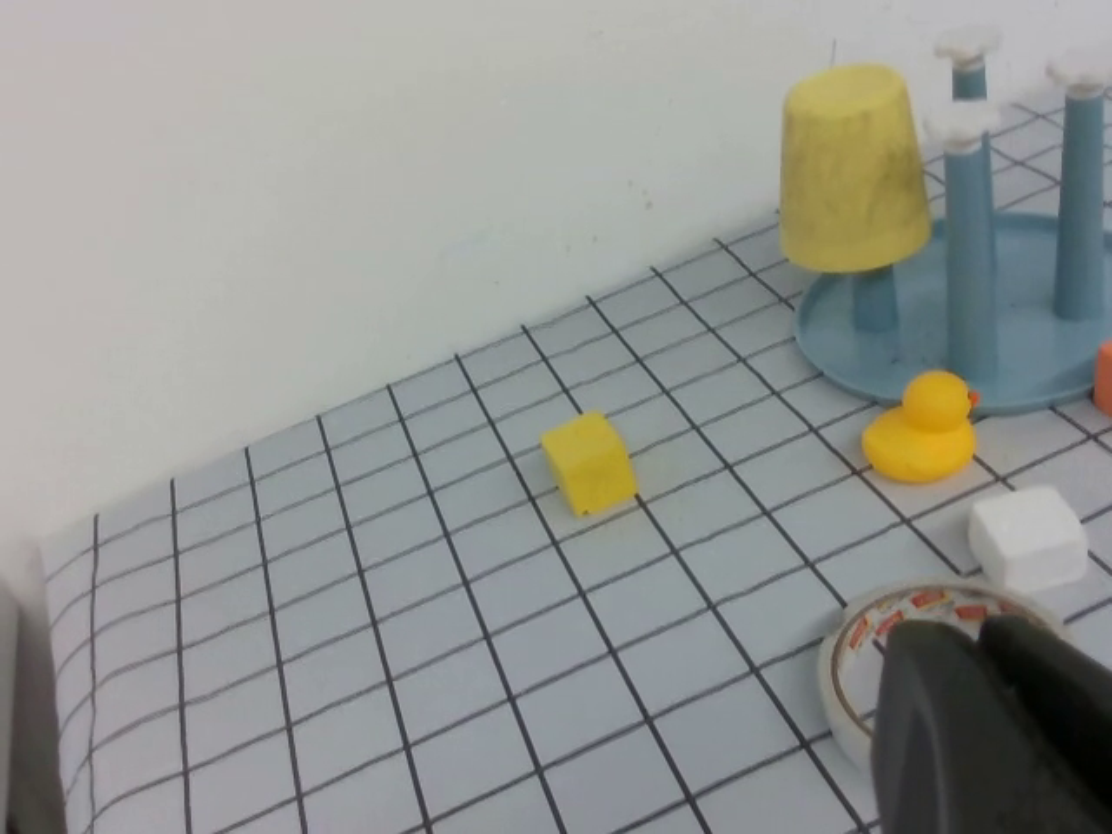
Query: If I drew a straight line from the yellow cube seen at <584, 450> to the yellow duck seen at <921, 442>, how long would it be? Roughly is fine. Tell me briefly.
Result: Approximately 158 millimetres.
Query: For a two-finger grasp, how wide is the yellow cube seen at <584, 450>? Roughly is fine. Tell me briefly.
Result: It's about 37 millimetres across.
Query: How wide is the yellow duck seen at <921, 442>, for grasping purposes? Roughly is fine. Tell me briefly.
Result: Looks like 53 millimetres.
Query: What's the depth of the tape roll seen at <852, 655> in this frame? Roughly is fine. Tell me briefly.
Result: I'd say 425 millimetres.
